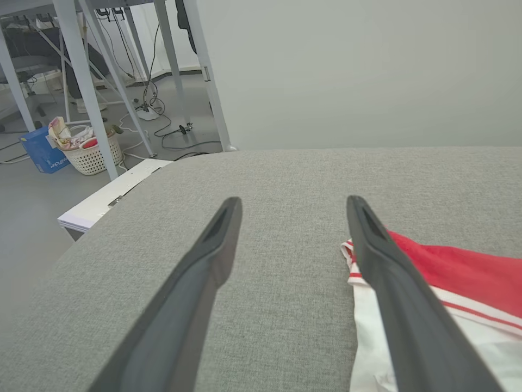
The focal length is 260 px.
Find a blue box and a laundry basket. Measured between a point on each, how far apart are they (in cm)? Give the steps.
Blue box: pixel (48, 157), depth ≈ 131.8 cm
Laundry basket: pixel (84, 157), depth ≈ 122.9 cm
Offset in the image plane ≈ 26.8 cm
Depth offset = 131.8 − 122.9 = 8.9 cm
Total distance = √(offset in the image plane² + depth offset²) = √(26.8² + 8.9²) = 28.2 cm
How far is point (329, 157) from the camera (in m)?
0.402
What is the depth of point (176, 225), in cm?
31.0
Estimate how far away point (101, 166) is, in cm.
128.1
